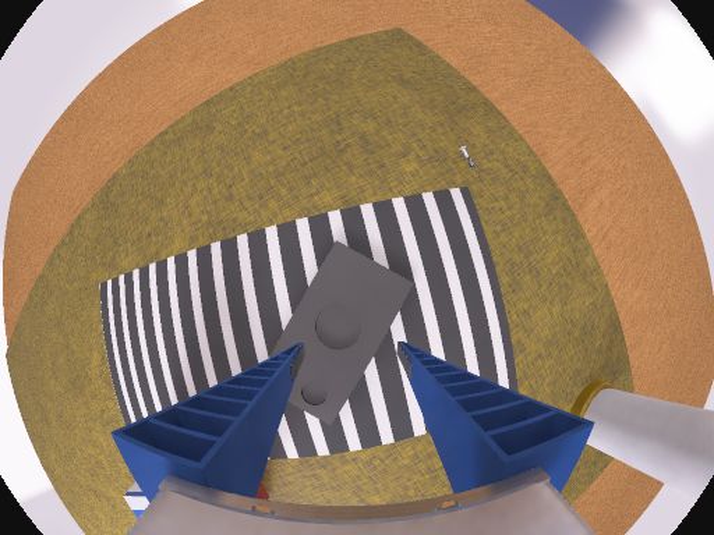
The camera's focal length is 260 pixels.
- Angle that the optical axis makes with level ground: 80°
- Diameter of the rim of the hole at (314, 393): 23 mm
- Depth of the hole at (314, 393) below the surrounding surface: 4 mm
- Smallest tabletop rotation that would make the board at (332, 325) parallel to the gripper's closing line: 60°
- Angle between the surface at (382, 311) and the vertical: 90°
